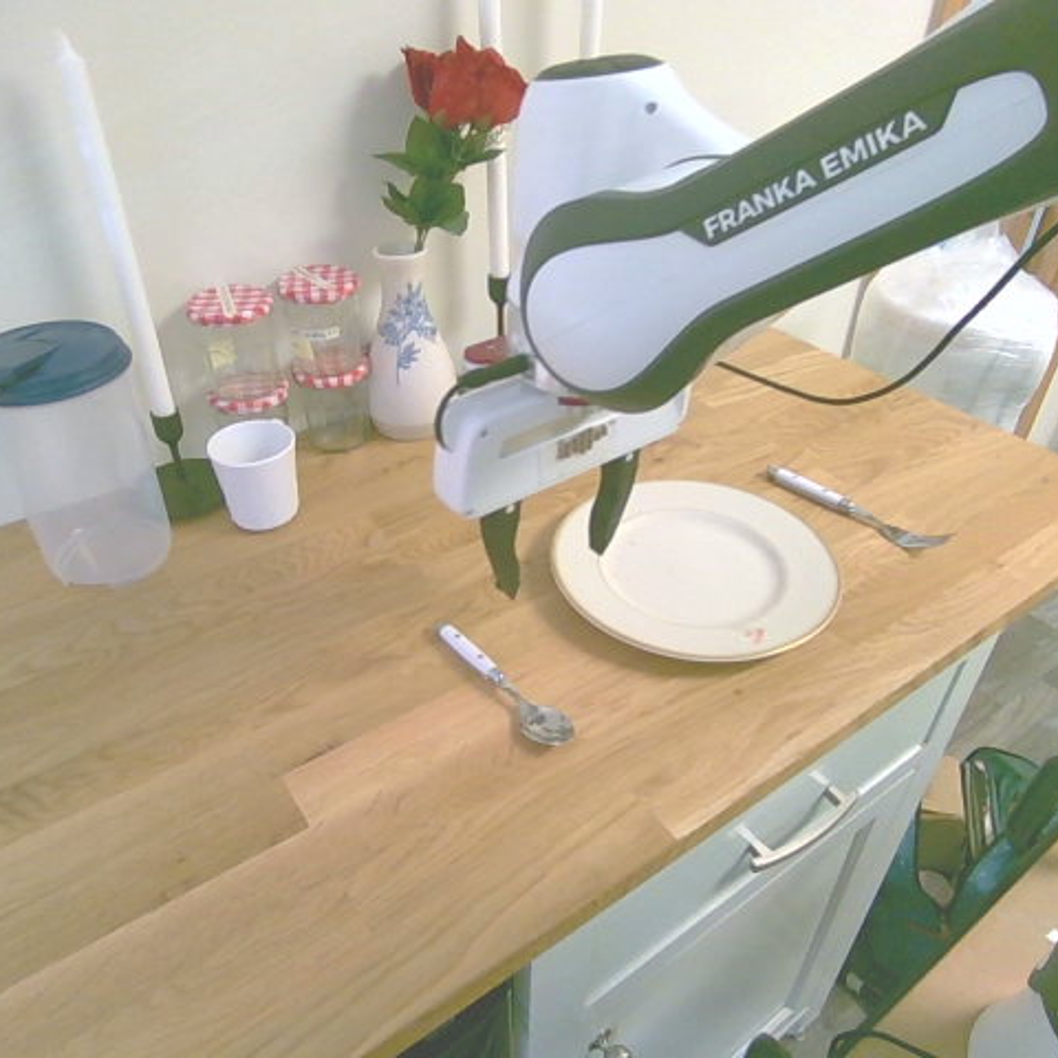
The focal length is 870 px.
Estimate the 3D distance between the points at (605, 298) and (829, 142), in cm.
10.1
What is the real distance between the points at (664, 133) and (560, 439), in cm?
19.7
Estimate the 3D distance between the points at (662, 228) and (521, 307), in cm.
17.3
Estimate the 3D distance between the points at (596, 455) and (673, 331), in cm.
23.6
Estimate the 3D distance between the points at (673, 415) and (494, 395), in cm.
15.7
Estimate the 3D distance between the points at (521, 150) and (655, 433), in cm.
22.9
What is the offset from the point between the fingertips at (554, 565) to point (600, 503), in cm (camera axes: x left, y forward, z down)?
-3.4, -0.8, -4.7
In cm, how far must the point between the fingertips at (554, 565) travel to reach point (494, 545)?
6.7
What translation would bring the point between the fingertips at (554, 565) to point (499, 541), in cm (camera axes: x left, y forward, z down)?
4.3, -5.9, -1.9
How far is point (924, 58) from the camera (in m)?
0.279
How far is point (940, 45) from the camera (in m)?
0.276
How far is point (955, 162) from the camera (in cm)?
28.3
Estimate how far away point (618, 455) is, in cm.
61.0
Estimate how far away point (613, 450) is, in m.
0.602
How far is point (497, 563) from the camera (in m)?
0.634
